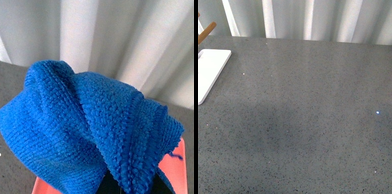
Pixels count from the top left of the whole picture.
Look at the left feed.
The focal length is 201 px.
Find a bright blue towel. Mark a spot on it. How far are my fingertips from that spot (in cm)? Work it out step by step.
Where the fingertips would meet: at (121, 158), depth ≈ 10.0 cm
Bright blue towel: at (86, 131), depth ≈ 8.7 cm
Forward = object depth - fingertip depth = 8.7 - 10.0 = -1.3 cm
Right of the fingertips ≈ -1.6 cm
Down from the fingertips ≈ -1.4 cm
Total distance = √(forward² + right² + down²) = √((-1.3)² + (-1.6)² + (-1.4)²) = 2.5 cm
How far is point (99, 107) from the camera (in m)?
0.084
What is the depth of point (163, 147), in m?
0.087
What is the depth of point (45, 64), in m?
0.097
